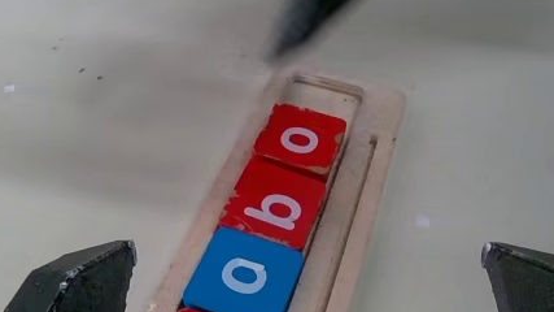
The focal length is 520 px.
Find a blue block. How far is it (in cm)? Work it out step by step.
Location: (244, 280)
Edges: (199, 263), (291, 295)
Span in the image = √((291 - 199)² + (295 - 263)²) = 97 px
True span ≈ 3.2 cm
Distance from the camera = focal length · true span / span in the image = 520 · 3.2 / 97 = 17.2 cm
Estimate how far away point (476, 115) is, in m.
0.230
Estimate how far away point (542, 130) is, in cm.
22.4
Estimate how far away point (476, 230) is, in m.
0.191
